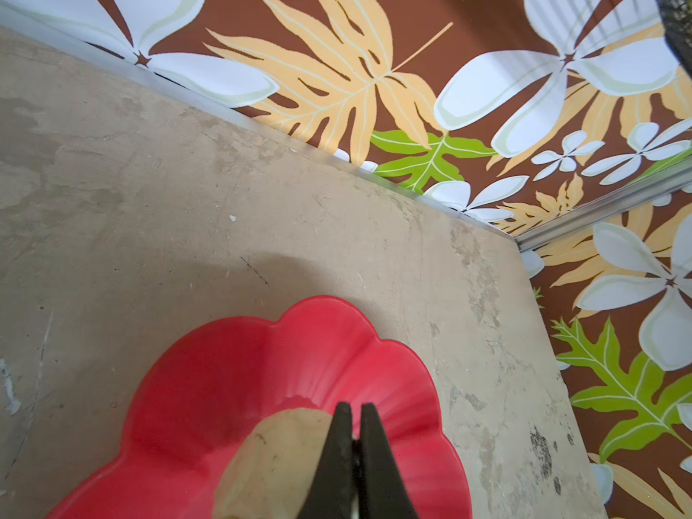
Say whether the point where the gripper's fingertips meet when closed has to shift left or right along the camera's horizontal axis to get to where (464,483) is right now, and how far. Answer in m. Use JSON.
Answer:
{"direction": "right", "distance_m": 0.092}

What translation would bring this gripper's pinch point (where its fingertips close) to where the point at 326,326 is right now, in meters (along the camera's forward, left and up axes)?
(0.117, 0.016, 0.005)

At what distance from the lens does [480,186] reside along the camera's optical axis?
48.2 centimetres

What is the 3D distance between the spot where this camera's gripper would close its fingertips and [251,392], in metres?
0.123

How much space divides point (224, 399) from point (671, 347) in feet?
2.197

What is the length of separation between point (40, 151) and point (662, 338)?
31.33 inches

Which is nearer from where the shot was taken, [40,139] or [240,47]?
[40,139]

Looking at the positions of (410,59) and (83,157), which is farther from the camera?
(410,59)

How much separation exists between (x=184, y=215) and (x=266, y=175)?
88 millimetres

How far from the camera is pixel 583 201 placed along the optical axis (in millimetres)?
552

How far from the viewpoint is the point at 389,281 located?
13.18 inches

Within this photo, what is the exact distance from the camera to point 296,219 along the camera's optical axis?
287mm

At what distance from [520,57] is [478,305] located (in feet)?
0.966

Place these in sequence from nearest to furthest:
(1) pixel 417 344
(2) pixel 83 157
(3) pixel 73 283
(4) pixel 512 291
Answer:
(3) pixel 73 283 < (2) pixel 83 157 < (1) pixel 417 344 < (4) pixel 512 291

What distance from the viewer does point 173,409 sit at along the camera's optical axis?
149 mm

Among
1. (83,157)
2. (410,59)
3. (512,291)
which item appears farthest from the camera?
(512,291)

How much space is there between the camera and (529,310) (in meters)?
0.533

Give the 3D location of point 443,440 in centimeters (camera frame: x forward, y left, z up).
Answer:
(23.3, -7.8, -13.6)

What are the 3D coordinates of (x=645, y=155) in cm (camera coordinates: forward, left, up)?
(44.7, -47.7, 15.4)

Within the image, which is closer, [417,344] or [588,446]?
[417,344]

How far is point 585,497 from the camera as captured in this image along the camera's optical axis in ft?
1.382

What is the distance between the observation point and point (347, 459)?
0.231 feet

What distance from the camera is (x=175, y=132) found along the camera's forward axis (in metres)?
0.246

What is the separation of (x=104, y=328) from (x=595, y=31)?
465mm

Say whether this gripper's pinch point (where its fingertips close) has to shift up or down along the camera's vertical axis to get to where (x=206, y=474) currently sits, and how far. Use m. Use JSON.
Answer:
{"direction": "down", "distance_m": 0.069}

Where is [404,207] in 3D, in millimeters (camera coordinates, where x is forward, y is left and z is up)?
(404, -82, 68)

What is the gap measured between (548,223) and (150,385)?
2.352 ft
